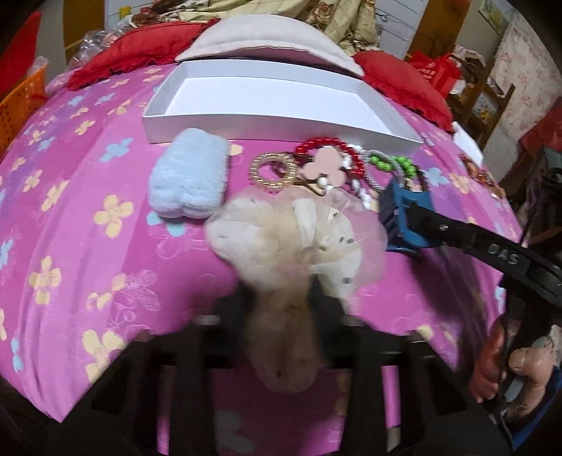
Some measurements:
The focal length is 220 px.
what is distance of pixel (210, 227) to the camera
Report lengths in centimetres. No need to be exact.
around 13 cm
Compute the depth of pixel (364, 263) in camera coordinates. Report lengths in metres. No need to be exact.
around 0.12 m
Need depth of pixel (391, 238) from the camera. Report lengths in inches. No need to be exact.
around 6 in
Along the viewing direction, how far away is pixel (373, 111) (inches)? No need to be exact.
around 12 in
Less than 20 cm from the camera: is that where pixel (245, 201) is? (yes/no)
yes
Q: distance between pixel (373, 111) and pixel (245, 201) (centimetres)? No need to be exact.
around 33 cm
